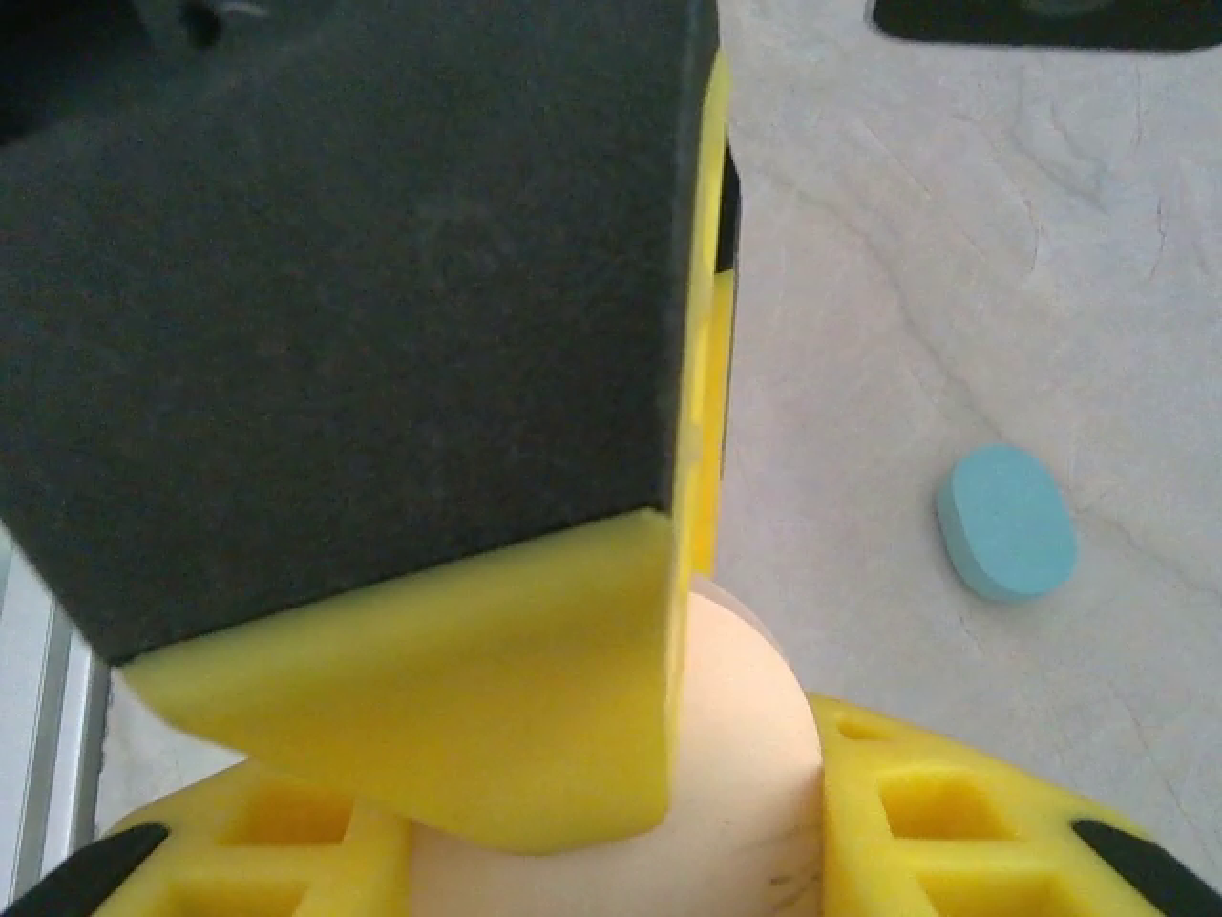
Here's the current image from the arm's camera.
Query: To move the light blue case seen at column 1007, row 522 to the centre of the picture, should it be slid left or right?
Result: Left
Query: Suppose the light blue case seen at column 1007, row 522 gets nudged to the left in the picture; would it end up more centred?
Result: Yes
